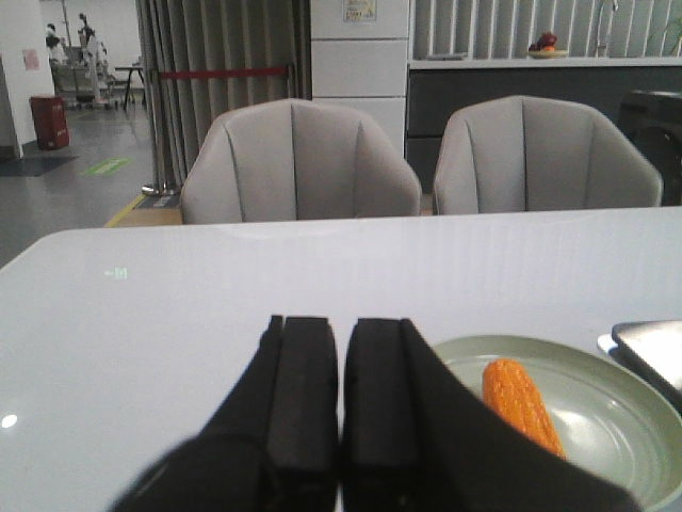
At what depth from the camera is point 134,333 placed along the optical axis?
0.53 m

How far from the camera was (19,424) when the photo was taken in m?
0.41

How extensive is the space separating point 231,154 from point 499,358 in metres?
0.80

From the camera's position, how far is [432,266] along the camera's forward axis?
68.8 centimetres

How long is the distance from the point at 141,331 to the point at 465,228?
50.6 cm

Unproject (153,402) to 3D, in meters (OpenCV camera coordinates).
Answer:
(-0.154, 0.139, 0.431)

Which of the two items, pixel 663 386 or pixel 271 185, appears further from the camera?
pixel 271 185

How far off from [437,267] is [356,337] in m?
0.60

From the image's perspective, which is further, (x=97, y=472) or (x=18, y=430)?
(x=18, y=430)

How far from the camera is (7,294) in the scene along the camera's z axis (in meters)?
0.62

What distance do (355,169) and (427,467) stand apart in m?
1.06

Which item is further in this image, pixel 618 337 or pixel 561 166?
pixel 561 166

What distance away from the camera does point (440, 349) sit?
0.45 meters

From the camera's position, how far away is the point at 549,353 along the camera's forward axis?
1.478 ft

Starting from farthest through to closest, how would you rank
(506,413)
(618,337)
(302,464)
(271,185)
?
(271,185)
(618,337)
(506,413)
(302,464)

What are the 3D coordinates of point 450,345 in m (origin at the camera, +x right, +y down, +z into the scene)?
(0.094, 0.097, 0.453)

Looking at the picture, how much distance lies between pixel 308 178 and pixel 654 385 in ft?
2.77

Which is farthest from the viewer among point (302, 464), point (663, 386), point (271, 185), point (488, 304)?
point (271, 185)

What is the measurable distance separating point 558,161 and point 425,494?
1.22 m

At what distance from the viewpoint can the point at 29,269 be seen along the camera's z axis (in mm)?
678

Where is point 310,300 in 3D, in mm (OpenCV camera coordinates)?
(-36, 78, 600)

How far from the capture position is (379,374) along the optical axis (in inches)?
3.72

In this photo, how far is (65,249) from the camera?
0.74m
